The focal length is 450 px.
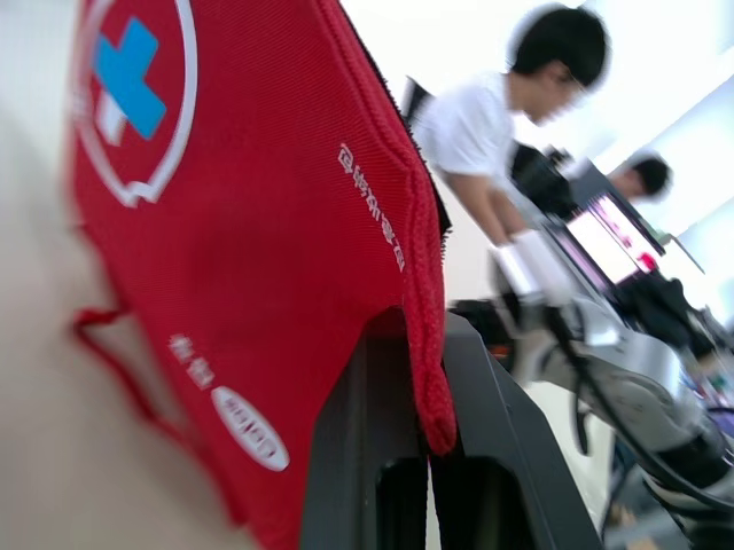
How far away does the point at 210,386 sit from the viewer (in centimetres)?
17.0

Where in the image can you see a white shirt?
(481, 125)

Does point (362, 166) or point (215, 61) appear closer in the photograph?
point (362, 166)

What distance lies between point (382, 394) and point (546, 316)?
26.7 cm

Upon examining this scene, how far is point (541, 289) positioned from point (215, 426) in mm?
222

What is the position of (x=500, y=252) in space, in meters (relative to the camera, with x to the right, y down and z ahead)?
(0.092, -0.016, 0.313)

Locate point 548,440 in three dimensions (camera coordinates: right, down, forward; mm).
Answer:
(25, 22, 61)

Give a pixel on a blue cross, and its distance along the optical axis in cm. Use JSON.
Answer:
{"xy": [125, 93], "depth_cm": 15.8}

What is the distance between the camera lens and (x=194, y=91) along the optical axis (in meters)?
0.13

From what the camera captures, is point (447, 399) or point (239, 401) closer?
point (447, 399)

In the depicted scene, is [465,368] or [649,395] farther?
[649,395]

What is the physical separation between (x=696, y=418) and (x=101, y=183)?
1.263 feet

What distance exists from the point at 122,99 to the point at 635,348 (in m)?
0.33

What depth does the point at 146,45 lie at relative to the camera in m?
0.14

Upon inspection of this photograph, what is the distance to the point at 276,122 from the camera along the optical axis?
0.345ft

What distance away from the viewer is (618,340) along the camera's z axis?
0.31 meters

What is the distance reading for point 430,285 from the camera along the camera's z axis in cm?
6.8

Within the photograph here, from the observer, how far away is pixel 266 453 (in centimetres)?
15.9

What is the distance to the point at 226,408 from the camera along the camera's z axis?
0.17m
